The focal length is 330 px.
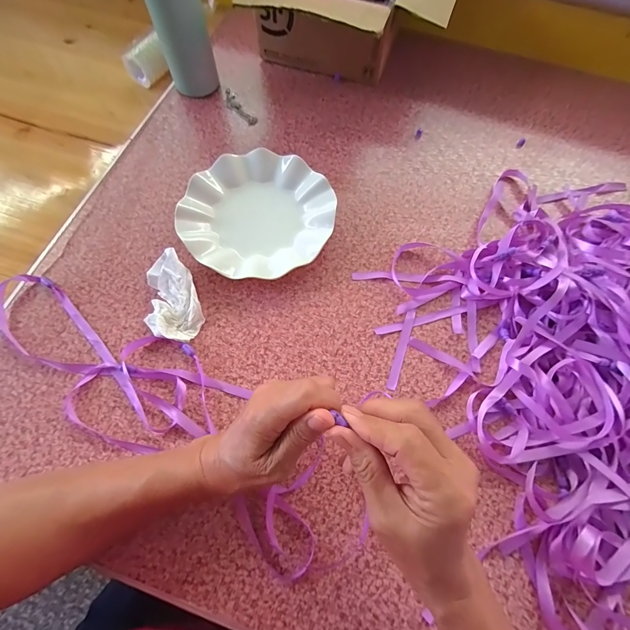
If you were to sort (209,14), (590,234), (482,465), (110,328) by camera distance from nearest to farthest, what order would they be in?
(482,465) → (110,328) → (590,234) → (209,14)

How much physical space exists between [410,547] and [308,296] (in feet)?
0.84

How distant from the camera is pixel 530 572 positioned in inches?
11.29

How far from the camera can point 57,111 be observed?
0.48 m

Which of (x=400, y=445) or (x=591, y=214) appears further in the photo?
(x=591, y=214)

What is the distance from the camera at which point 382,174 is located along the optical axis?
0.45 meters

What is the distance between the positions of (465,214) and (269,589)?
1.515 feet

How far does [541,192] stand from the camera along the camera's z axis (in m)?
0.45

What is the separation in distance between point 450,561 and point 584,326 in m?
0.29

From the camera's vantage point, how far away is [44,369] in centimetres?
34.4

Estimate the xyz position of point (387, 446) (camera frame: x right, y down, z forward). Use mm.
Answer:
(44, 80, 199)

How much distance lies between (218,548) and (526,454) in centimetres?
29.7

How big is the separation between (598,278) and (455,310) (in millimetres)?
151

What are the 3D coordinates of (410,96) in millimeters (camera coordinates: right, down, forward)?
(147, -336, 507)

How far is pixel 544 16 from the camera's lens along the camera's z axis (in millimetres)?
503

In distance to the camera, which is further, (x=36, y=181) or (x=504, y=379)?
(x=36, y=181)

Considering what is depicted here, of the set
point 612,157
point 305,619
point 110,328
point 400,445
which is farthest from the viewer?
point 612,157

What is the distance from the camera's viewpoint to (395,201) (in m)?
0.44

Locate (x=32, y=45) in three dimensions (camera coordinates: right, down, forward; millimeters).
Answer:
(-527, -503, 614)

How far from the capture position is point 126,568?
28.2cm

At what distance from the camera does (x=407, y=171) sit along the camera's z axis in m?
0.46

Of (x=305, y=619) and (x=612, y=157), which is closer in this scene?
(x=305, y=619)

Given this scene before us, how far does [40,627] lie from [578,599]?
118.7cm
